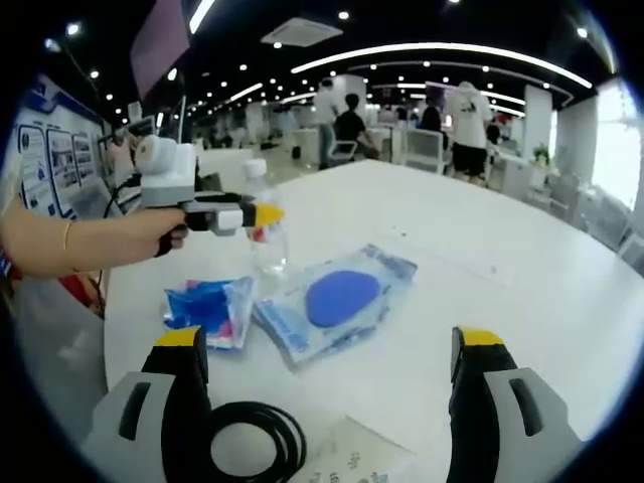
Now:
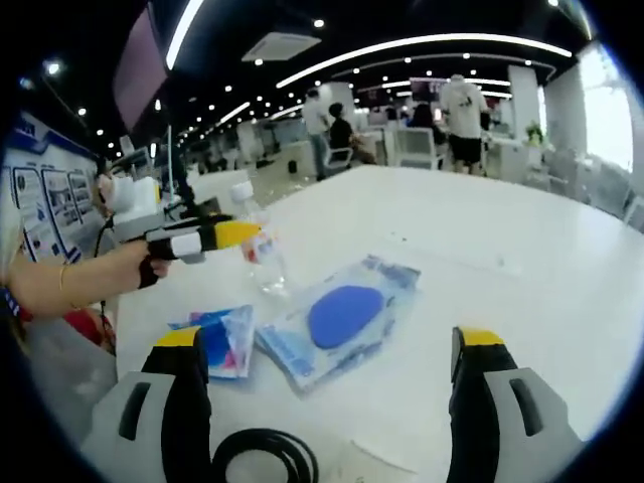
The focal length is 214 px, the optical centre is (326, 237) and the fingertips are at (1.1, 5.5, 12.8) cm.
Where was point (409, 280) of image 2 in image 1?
[406, 272]
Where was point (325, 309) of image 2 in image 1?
[323, 290]
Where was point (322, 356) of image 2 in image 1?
[317, 334]
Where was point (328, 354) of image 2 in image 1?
[323, 333]
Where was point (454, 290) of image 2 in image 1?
[448, 288]
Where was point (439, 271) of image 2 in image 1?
[435, 268]
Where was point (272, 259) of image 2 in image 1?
[278, 237]
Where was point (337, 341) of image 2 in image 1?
[333, 321]
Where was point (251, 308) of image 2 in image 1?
[251, 280]
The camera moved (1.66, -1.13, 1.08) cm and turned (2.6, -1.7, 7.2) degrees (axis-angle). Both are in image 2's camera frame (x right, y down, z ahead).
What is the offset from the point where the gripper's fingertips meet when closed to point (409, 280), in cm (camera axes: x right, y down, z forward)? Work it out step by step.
Match in image 1: (406, 272)
Lens distortion: small
With the camera's turn undone = (406, 272) rotated by (-2.6, 1.7, -7.2) degrees = (418, 272)
Disparity in x = 418 − 409 = 9 px, too small to triangulate
Depth by eye ≈ 27.4 cm
Right of the camera ≈ 11.4 cm
Down from the camera ≈ 5.9 cm
Offset = (right, down, depth) − fingertips = (11.4, 5.9, 27.4) − (1.1, 5.5, 12.8) = (10.3, 0.4, 14.6) cm
Between the fingers? no
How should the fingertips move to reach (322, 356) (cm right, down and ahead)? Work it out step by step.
Match in image 1: (317, 334)
Lens distortion: too large to triangulate
Depth by eye ≈ 20.9 cm
Right of the camera ≈ -0.4 cm
Down from the camera ≈ 13.1 cm
Offset = (right, down, depth) − fingertips = (-0.4, 13.1, 20.9) − (1.1, 5.5, 12.8) = (-1.5, 7.6, 8.1) cm
Between the fingers? no
